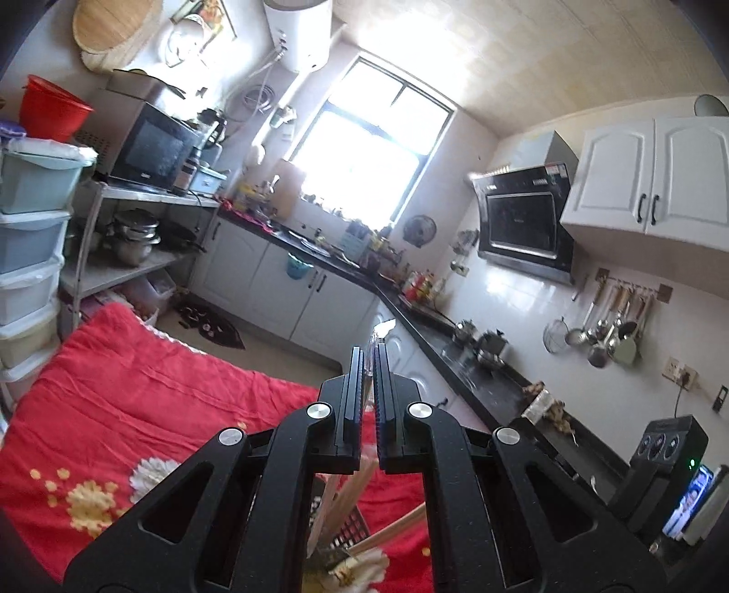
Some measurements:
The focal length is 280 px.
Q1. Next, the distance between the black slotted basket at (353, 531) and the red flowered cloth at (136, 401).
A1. About 38 centimeters

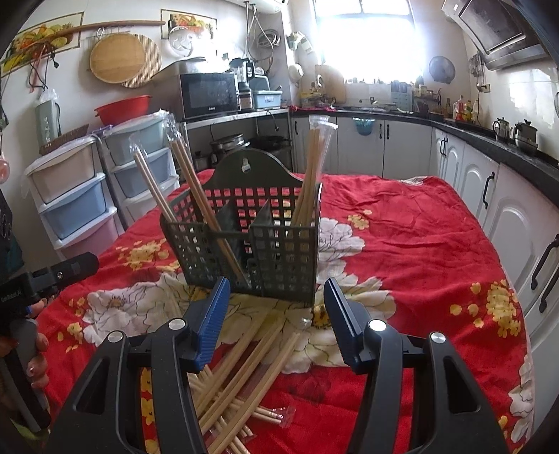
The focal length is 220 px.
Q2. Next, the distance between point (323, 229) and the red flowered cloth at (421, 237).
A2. About 17 centimeters

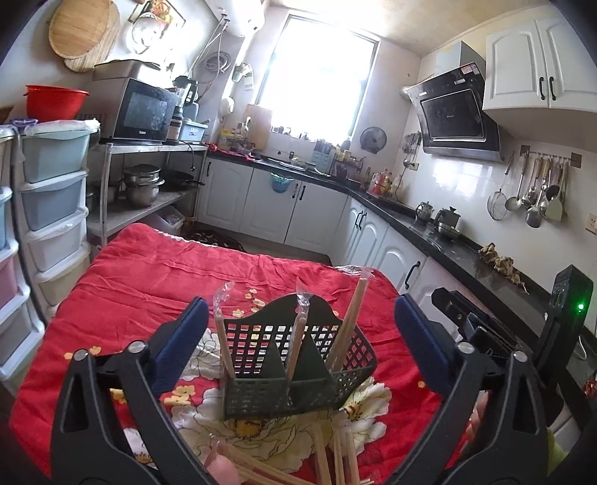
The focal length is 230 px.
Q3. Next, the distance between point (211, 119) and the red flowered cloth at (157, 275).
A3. About 193 centimeters

